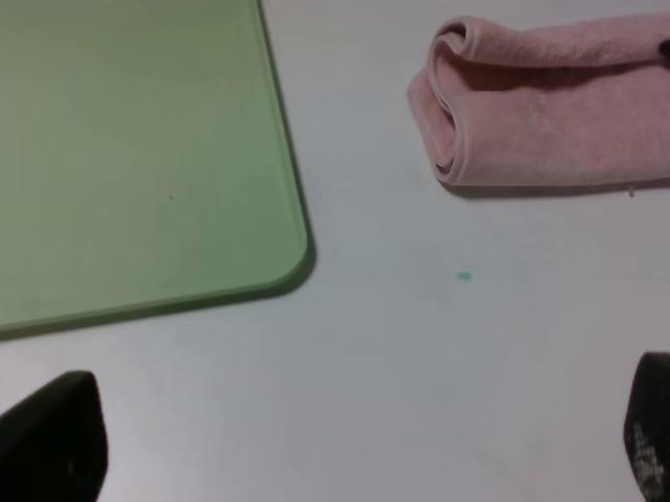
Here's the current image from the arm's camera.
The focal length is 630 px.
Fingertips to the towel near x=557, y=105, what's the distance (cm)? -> My estimate: 32.3 centimeters.
